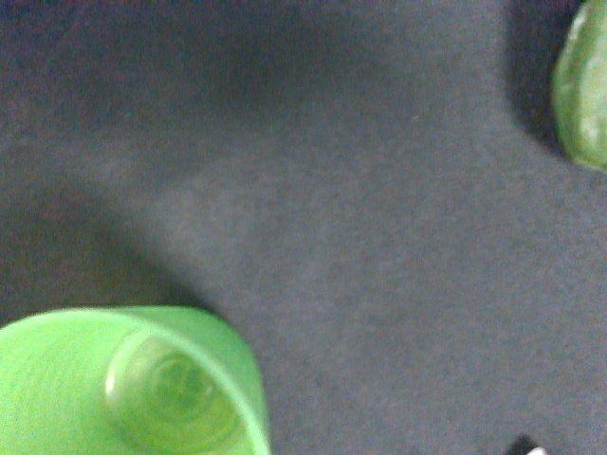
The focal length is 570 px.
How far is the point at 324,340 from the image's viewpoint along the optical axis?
0.204 m

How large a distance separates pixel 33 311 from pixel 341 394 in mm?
114

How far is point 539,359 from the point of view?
7.96 inches

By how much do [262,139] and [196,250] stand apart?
4.6cm

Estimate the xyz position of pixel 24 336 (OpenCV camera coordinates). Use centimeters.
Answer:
(-6.4, 2.5, 13.4)

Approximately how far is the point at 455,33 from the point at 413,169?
0.049 meters

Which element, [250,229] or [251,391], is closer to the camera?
[251,391]

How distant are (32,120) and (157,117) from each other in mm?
45

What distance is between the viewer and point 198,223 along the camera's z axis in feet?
0.676

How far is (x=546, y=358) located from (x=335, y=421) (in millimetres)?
77

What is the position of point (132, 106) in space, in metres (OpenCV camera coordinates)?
(-0.061, -0.044, 0.207)

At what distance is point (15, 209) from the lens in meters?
0.208

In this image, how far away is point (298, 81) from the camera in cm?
20.5

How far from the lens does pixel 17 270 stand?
0.208 m

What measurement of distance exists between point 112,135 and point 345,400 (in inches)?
4.95

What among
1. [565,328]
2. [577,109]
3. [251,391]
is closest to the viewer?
[251,391]

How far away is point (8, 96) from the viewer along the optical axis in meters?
0.208

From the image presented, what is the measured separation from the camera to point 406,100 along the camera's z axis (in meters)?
0.204

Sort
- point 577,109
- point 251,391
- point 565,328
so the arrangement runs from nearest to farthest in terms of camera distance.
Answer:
1. point 251,391
2. point 577,109
3. point 565,328

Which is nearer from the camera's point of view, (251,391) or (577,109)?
(251,391)

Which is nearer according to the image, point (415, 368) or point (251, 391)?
point (251, 391)

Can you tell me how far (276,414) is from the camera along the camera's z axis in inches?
8.06

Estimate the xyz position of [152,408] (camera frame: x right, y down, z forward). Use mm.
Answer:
(-54, 63, 204)
